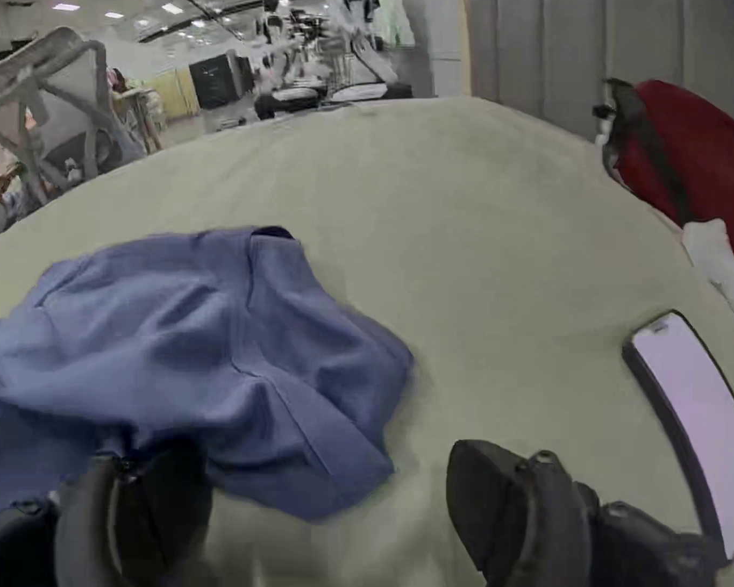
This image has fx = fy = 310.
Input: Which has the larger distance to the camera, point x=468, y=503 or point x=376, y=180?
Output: Point x=376, y=180.
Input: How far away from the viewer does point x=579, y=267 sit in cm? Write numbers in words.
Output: Nineteen centimetres.
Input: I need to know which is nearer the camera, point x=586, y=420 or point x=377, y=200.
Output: Point x=586, y=420.
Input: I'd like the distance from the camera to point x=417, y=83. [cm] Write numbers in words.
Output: Two hundred sixty-one centimetres.
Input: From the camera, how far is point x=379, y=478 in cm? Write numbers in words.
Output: Eleven centimetres.
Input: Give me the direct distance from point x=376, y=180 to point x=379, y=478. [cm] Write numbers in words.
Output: Twenty-eight centimetres.
